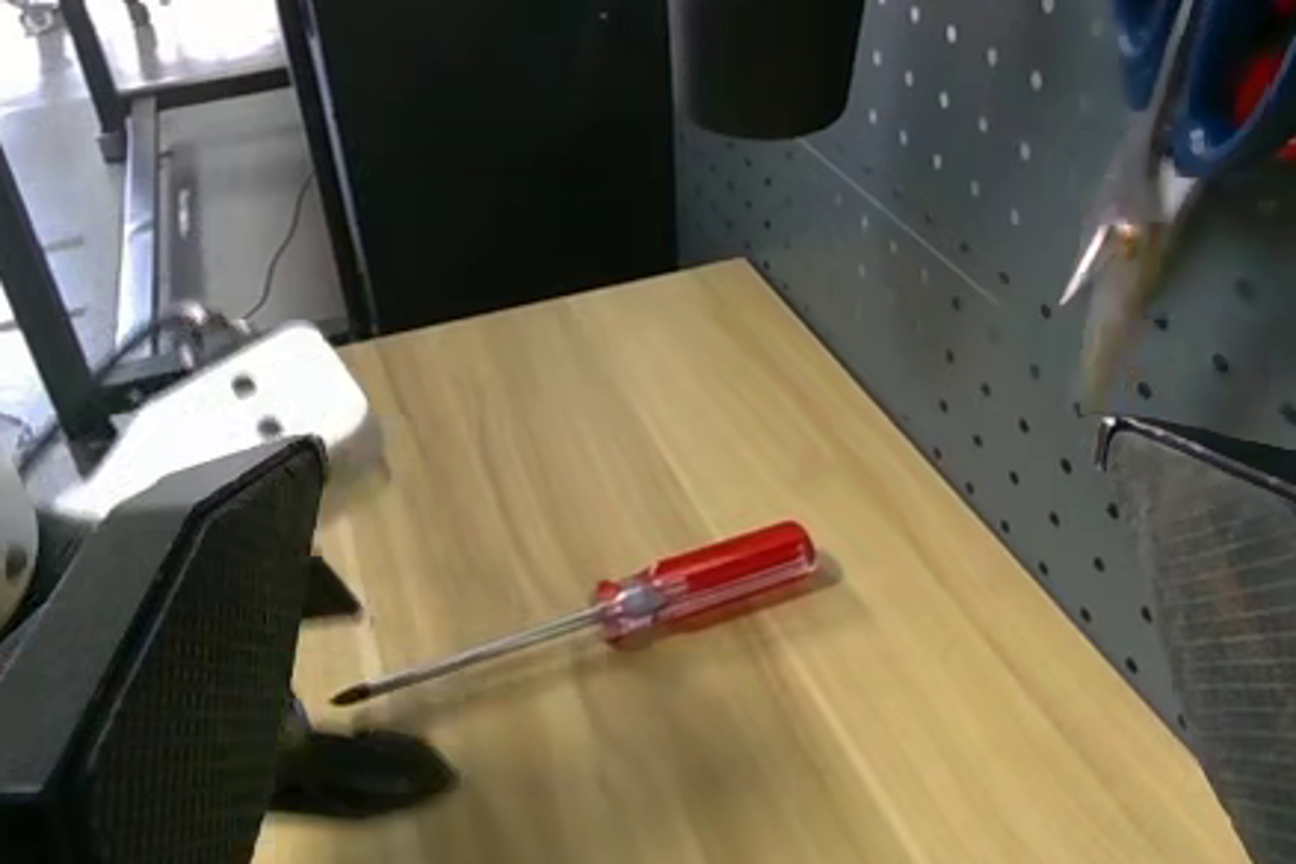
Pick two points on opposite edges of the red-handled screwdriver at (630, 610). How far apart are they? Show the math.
Real size ≈ 17.7 cm
Endpoints: (340, 703), (813, 552)
Size in the image = √((813 - 340)² + (703 - 552)²) = 497 px
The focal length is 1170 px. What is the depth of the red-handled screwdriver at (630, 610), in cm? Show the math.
Distance from the camera = focal length · real size / size in the image = 1170 · 17.7 / 497 = 41.7 cm
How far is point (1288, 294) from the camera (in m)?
0.291
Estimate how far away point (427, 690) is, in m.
0.402
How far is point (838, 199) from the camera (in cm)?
53.3
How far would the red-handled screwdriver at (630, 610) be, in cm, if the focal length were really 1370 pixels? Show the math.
Distance from the camera = focal length · real size / size in the image = 1370 · 17.7 / 497 = 48.8 cm
